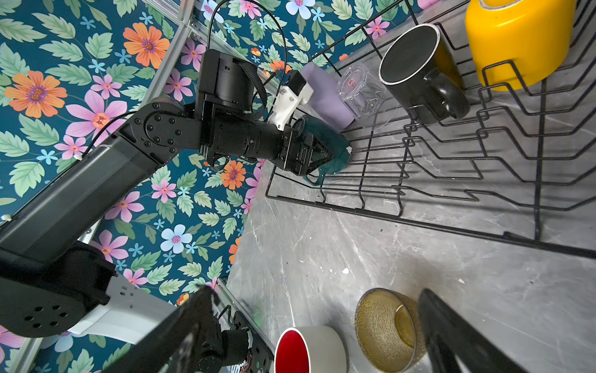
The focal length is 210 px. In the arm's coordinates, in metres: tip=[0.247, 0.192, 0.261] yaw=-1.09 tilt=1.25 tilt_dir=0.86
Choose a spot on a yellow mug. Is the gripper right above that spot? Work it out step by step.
Yellow mug: at (522, 31)
Where the gripper would land: (475, 318)
Offset right in the picture ≈ 0.150 m
Offset up in the picture ≈ 0.204 m
Picture right, in the arm's axes = (cos(yaw), sin(yaw)) = (cos(-1.09), sin(-1.09)) = (0.462, -0.887)
Picture up, in the arm's axes = (-sin(yaw), cos(yaw)) = (0.887, 0.462)
Move = offset right · picture right + offset up · picture up = 0.150 · (0.462, -0.887) + 0.204 · (0.887, 0.462) = (0.250, -0.039) m
Goal = tip + move = (0.247, 0.192) + (0.250, -0.039) = (0.497, 0.153) m
Distance to move = √(0.250² + (-0.039)²) = 0.253 m
Lined up (within 0.02 m)? 0.253 ≥ 0.02, so no
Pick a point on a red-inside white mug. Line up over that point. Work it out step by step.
Red-inside white mug: at (309, 350)
Where the gripper would land: (475, 318)
Offset right in the picture ≈ -0.187 m
Offset up in the picture ≈ -0.028 m
Picture right, in the arm's axes = (cos(yaw), sin(yaw)) = (cos(-1.09), sin(-1.09)) = (0.462, -0.887)
Picture up, in the arm's axes = (-sin(yaw), cos(yaw)) = (0.887, 0.462)
Move = offset right · picture right + offset up · picture up = -0.187 · (0.462, -0.887) + (-0.028) · (0.887, 0.462) = (-0.111, 0.153) m
Goal = tip + move = (0.247, 0.192) + (-0.111, 0.153) = (0.136, 0.345) m
Distance to move = √((-0.111)² + 0.153²) = 0.189 m
Lined up before the move (within 0.02 m)? 0.189 ≥ 0.02, so no
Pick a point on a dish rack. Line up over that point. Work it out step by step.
Dish rack: at (491, 175)
Where the gripper would land: (475, 318)
Offset right in the picture ≈ 0.076 m
Offset up in the picture ≈ 0.141 m
Picture right, in the arm's axes = (cos(yaw), sin(yaw)) = (cos(-1.09), sin(-1.09)) = (0.462, -0.887)
Picture up, in the arm's axes = (-sin(yaw), cos(yaw)) = (0.887, 0.462)
Move = offset right · picture right + offset up · picture up = 0.076 · (0.462, -0.887) + 0.141 · (0.887, 0.462) = (0.160, -0.002) m
Goal = tip + move = (0.247, 0.192) + (0.160, -0.002) = (0.407, 0.190) m
Distance to move = √(0.160² + (-0.002)²) = 0.160 m
Lined up before the move (within 0.02 m)? 0.160 ≥ 0.02, so no
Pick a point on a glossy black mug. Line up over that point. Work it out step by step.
Glossy black mug: at (419, 73)
Where the gripper would land: (475, 318)
Offset right in the picture ≈ 0.067 m (measured parallel to the ground, though from here the point appears left of the landing spot)
Offset up in the picture ≈ 0.223 m
Picture right, in the arm's axes = (cos(yaw), sin(yaw)) = (cos(-1.09), sin(-1.09)) = (0.462, -0.887)
Picture up, in the arm's axes = (-sin(yaw), cos(yaw)) = (0.887, 0.462)
Move = offset right · picture right + offset up · picture up = 0.067 · (0.462, -0.887) + 0.223 · (0.887, 0.462) = (0.229, 0.044) m
Goal = tip + move = (0.247, 0.192) + (0.229, 0.044) = (0.476, 0.236) m
Distance to move = √(0.229² + 0.044²) = 0.233 m
Lined up before the move (within 0.02 m)? 0.233 ≥ 0.02, so no
